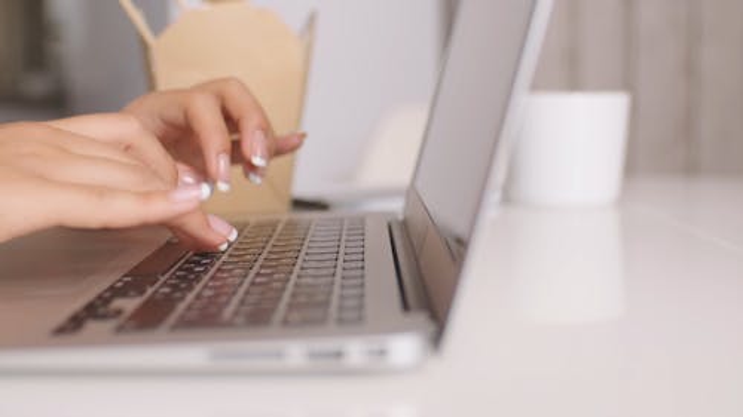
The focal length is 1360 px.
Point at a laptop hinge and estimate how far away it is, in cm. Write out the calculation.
Position in the image: (407, 269)
Edges: (394, 220), (416, 310)
Size in pixels = √((416 - 394)² + (310 - 220)²) = 93 px
Actual size ≈ 4.3 cm
Distance = focal length × actual size / size in pixels = 1360 × 4.3 / 93 = 62.9 cm
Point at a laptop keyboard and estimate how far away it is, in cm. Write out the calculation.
Position in the image: (242, 281)
Edges: (55, 331), (361, 260)
Size in pixels = √((361 - 55)² + (331 - 260)²) = 314 px
Actual size ≈ 14.0 cm
Distance = focal length × actual size / size in pixels = 1360 × 14.0 / 314 = 60.6 cm
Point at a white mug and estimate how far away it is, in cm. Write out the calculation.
Position in the image: (569, 149)
Edges: (519, 202), (626, 92)
Size in pixels = √((626 - 519)² + (202 - 92)²) = 153 px
Actual size ≈ 11.6 cm
Distance = focal length × actual size / size in pixels = 1360 × 11.6 / 153 = 103.1 cm
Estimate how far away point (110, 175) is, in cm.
66.6
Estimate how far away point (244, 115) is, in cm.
86.1
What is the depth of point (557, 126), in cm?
102.2
